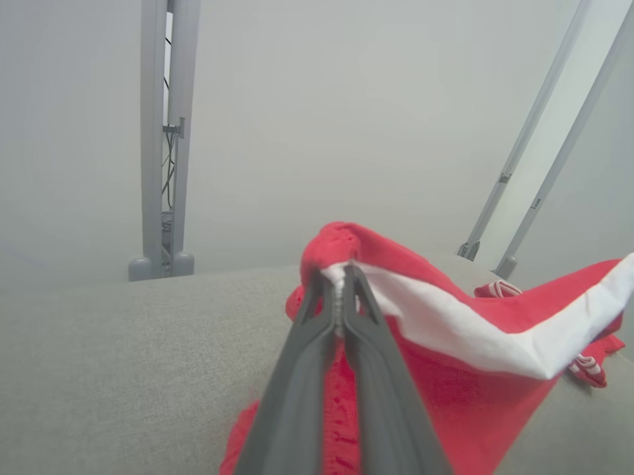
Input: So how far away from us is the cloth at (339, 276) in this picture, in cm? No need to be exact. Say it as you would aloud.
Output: Nine centimetres.
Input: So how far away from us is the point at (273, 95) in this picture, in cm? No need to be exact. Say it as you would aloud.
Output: Sixty centimetres.
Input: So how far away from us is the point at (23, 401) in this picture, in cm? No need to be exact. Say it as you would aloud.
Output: Twenty-one centimetres.
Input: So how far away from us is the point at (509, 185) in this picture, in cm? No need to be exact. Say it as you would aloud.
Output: One hundred four centimetres.
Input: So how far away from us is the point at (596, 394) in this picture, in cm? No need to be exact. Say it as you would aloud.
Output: Thirty-four centimetres.
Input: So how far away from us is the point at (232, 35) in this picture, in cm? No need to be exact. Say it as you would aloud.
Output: Fifty-three centimetres.
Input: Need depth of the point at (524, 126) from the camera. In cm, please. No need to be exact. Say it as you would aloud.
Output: Ninety-five centimetres.
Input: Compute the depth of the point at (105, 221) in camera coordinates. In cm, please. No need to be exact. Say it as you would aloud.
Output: Fifty-six centimetres.
